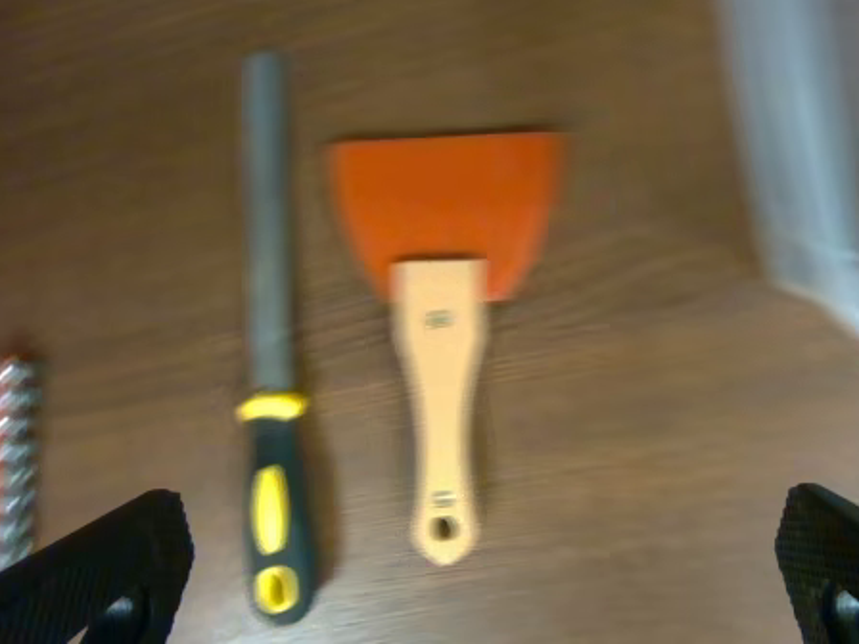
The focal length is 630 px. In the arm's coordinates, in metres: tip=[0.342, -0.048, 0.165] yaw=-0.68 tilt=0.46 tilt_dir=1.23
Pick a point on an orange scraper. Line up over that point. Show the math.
Orange scraper: at (445, 196)
Spot straight below the gripper: (553, 369)
Error right in the image ≈ -0.046 m
Error up in the image ≈ 0.073 m
Image right, in the arm's axes = (cos(yaw), sin(yaw)) = (cos(-0.68), sin(-0.68)) = (0.778, -0.629)
Image up, in the arm's axes = (-sin(yaw), cos(yaw)) = (0.629, 0.778)
Move = error right × image right + error up × image up = -0.046 × (0.778, -0.629) + 0.073 × (0.629, 0.778) = (0.010, 0.086) m
Goal = tip + move = (0.342, -0.048) + (0.010, 0.086) = (0.352, 0.038) m
Distance to move = √(0.010² + 0.086²) = 0.087 m
Already lined up (within 0.02 m)? 0.087 ≥ 0.02, so no
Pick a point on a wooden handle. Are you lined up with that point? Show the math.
Wooden handle: at (438, 286)
Spot straight below the gripper: (553, 369)
Error right in the image ≈ -0.048 m
Error up in the image ≈ 0.035 m
Image right, in the arm's axes = (cos(yaw), sin(yaw)) = (cos(-0.68), sin(-0.68)) = (0.778, -0.629)
Image up, in the arm's axes = (-sin(yaw), cos(yaw)) = (0.629, 0.778)
Move = error right × image right + error up × image up = -0.048 × (0.778, -0.629) + 0.035 × (0.629, 0.778) = (-0.015, 0.057) m
Goal = tip + move = (0.342, -0.048) + (-0.015, 0.057) = (0.327, 0.009) m
Distance to move = √((-0.015)² + 0.057²) = 0.059 m
Lined up (within 0.02 m)? 0.059 ≥ 0.02, so no
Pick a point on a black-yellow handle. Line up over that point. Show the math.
Black-yellow handle: at (280, 539)
Spot straight below the gripper: (553, 369)
Error right in the image ≈ -0.114 m
Error up in the image ≈ -0.074 m
Image right, in the arm's axes = (cos(yaw), sin(yaw)) = (cos(-0.68), sin(-0.68)) = (0.778, -0.629)
Image up, in the arm's axes = (-sin(yaw), cos(yaw)) = (0.629, 0.778)
Move = error right × image right + error up × image up = -0.114 × (0.778, -0.629) + (-0.074) × (0.629, 0.778) = (-0.135, 0.014) m
Goal = tip + move = (0.342, -0.048) + (-0.135, 0.014) = (0.207, -0.034) m
Distance to move = √((-0.135)² + 0.014²) = 0.136 m
Already lined up (within 0.02 m)? 0.136 ≥ 0.02, so no
